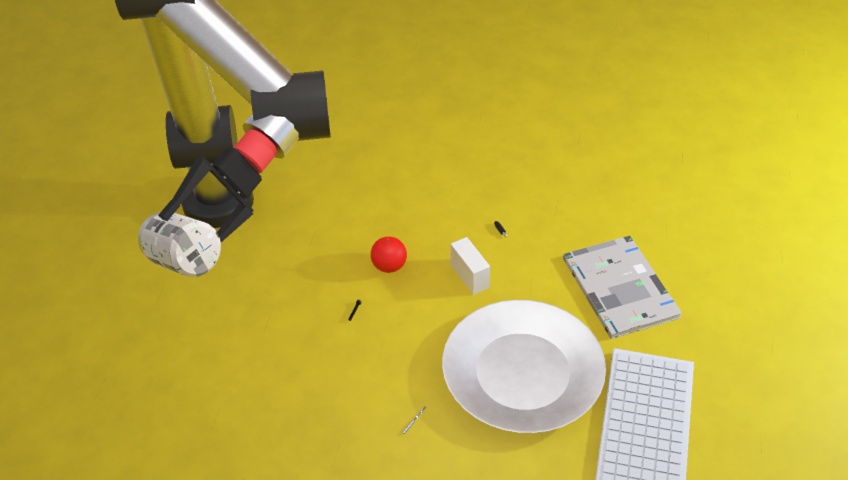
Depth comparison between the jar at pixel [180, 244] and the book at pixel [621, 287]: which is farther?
the book
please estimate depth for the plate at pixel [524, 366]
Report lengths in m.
approx. 1.65 meters
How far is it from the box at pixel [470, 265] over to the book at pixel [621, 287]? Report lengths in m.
approx. 0.27 meters
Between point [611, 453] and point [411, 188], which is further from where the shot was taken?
point [411, 188]
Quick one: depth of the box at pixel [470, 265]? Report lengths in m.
approx. 1.73 meters
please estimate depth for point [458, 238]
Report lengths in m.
approx. 1.86 meters
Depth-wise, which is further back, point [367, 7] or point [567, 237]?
point [367, 7]
